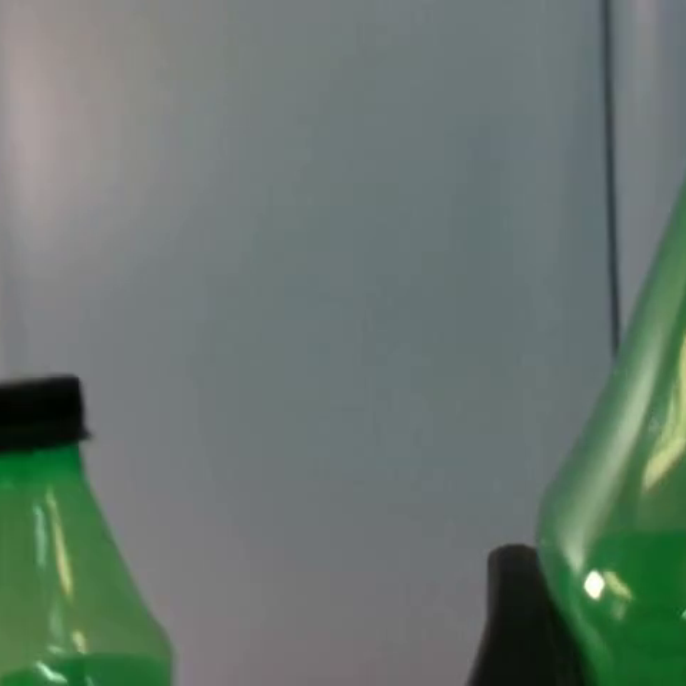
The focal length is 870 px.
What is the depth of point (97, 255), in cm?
43.4
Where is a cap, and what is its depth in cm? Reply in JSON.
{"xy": [29, 413], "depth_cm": 21.1}
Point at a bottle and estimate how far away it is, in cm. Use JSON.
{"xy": [47, 610], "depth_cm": 21.1}
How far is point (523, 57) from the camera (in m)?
0.37
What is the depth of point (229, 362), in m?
0.41
